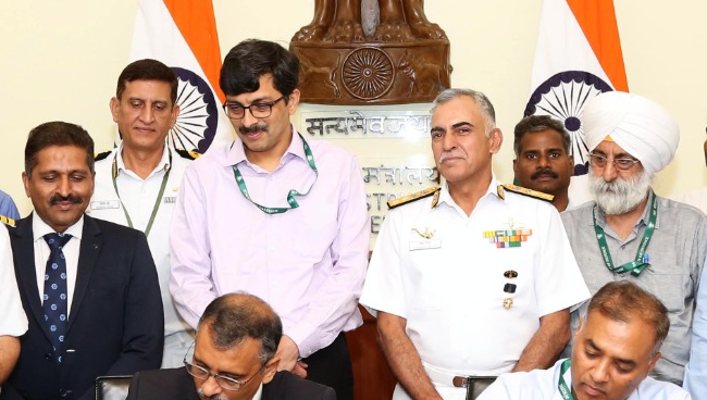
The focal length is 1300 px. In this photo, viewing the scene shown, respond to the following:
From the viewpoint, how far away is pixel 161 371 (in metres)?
3.13

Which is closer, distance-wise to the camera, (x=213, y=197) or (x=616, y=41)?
(x=213, y=197)

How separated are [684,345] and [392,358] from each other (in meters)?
0.87

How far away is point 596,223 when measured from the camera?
4.01 metres

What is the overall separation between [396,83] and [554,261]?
2.02 m

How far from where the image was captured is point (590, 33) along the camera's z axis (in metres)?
5.59

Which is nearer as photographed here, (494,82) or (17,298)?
(17,298)

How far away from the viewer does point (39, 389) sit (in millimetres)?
3786

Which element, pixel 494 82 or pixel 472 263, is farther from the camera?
pixel 494 82

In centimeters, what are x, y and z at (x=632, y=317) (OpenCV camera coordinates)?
(60, 25, 278)

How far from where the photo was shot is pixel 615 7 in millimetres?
5744

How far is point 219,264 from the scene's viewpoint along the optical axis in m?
3.99

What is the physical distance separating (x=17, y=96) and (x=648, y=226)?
3.15 m

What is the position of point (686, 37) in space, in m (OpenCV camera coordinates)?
(1.48, -0.72, 5.73)

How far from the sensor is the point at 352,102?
5.72m

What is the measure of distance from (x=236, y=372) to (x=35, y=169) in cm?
127

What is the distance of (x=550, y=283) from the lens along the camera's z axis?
12.5ft

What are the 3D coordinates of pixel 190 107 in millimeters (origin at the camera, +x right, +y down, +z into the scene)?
(-710, -406, 5656)

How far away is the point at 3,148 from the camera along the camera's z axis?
5.93m

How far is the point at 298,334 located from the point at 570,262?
2.71ft

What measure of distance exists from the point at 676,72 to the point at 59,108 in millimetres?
2778
